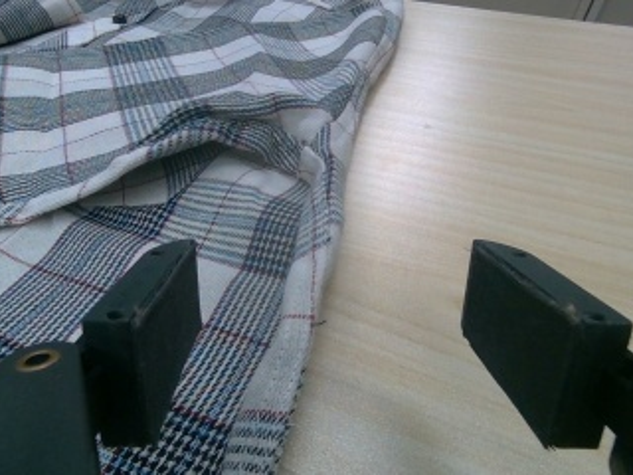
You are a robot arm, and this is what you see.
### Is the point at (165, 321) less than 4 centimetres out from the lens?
no

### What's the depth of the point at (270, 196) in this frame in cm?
Maybe 17.6 centimetres.

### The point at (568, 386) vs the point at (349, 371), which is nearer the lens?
The point at (568, 386), it seems.

